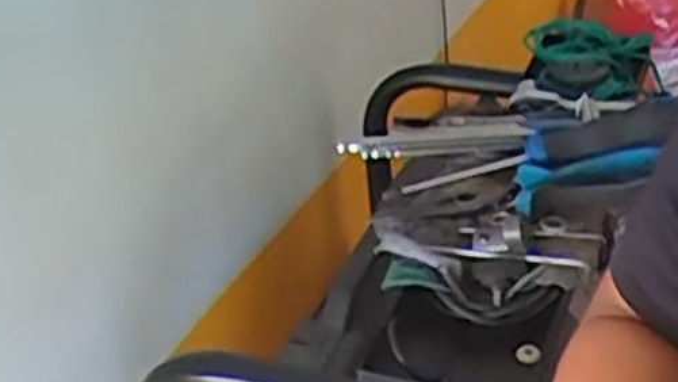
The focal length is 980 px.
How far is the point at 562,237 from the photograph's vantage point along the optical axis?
57.8cm

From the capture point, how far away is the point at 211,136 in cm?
77.3

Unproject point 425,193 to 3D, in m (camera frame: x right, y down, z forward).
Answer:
(0.056, 0.001, 0.631)

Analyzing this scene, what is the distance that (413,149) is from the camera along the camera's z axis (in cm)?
63.4

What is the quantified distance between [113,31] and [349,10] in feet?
1.515

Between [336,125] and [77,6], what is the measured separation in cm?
59.7

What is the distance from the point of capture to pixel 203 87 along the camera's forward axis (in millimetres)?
697

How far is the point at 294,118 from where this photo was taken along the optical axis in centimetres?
90.3

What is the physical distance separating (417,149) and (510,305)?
13.6cm

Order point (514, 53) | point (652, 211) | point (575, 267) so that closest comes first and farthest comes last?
point (652, 211) → point (575, 267) → point (514, 53)

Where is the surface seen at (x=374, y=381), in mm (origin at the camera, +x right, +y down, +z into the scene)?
(18, 99, 507)

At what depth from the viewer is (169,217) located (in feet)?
2.628

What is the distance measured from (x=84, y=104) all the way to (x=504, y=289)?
0.825 ft

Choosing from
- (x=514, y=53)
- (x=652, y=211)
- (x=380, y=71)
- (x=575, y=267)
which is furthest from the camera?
(x=514, y=53)

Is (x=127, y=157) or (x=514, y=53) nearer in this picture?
(x=127, y=157)

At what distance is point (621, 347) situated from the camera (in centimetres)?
36.8

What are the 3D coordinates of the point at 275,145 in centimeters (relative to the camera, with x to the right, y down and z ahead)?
(-5.7, -4.1, 89.7)

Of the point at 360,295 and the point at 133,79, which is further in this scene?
the point at 360,295

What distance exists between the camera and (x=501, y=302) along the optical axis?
552mm

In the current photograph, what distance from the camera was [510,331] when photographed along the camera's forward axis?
21.19 inches

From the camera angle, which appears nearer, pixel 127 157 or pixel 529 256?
pixel 529 256

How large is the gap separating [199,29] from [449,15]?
0.598 m

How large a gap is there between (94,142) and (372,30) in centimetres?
46.3
